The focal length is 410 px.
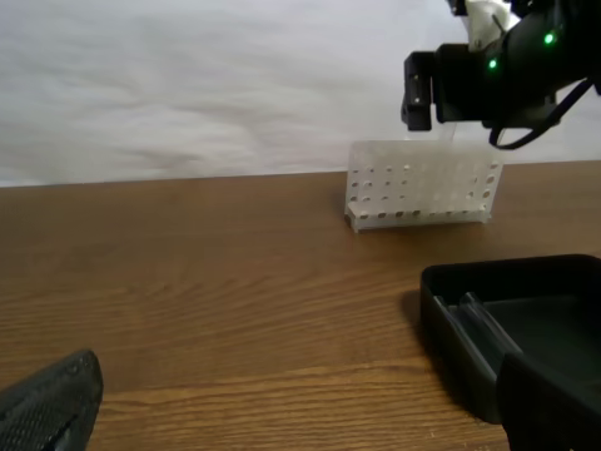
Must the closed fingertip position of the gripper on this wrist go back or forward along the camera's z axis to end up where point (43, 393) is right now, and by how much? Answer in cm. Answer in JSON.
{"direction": "back", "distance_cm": 2.1}

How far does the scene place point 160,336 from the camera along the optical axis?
33.5 cm

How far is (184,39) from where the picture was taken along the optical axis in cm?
51.2

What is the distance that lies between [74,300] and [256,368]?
0.188 m

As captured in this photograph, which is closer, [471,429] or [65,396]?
[65,396]

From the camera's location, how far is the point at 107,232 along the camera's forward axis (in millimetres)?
471

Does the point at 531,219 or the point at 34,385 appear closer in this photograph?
the point at 34,385

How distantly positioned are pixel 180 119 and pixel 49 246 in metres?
0.236

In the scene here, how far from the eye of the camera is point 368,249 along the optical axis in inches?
17.92

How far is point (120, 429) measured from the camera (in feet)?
0.861

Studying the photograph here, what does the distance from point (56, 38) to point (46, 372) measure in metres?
0.539

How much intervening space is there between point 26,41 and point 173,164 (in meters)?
0.225

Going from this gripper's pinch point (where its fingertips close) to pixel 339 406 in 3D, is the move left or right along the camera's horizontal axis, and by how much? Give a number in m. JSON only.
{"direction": "right", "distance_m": 0.028}

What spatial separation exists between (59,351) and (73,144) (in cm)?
33.9

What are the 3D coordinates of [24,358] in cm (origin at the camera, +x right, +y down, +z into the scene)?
(-21.4, 10.3, 31.0)

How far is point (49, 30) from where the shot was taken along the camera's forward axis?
47.9cm

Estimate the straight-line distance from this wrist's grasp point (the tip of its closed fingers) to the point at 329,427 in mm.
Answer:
199

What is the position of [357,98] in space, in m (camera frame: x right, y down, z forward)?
(0.083, -0.186, 0.593)

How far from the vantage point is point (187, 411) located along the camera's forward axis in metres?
0.276

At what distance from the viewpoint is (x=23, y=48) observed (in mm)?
483

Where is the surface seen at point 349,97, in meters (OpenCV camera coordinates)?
(0.072, -0.187, 0.590)

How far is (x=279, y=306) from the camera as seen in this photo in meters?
0.370

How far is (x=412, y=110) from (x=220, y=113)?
0.304m

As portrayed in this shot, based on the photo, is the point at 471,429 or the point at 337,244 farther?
the point at 337,244

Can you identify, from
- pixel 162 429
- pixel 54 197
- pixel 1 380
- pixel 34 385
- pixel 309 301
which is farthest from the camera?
pixel 54 197

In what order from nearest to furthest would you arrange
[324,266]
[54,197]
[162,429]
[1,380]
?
1. [162,429]
2. [1,380]
3. [324,266]
4. [54,197]

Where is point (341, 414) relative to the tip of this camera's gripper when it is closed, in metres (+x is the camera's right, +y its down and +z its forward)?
(0.029, 0.093, 0.180)
